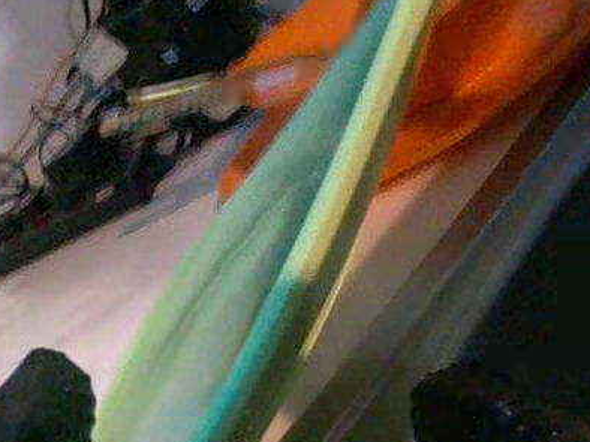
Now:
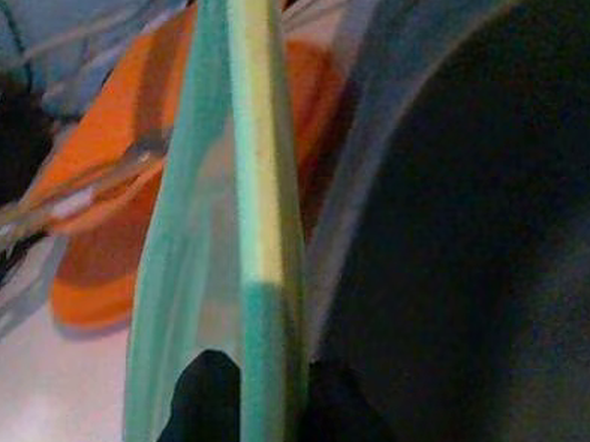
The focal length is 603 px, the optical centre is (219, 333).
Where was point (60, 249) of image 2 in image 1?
[242, 140]
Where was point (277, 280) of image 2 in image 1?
moved
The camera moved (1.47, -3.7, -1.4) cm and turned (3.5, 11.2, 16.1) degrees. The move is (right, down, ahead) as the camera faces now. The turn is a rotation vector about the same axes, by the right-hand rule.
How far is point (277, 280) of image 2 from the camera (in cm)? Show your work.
Match in image 1: it moved, so can't triangulate
Estimated depth ~ 6.9 cm
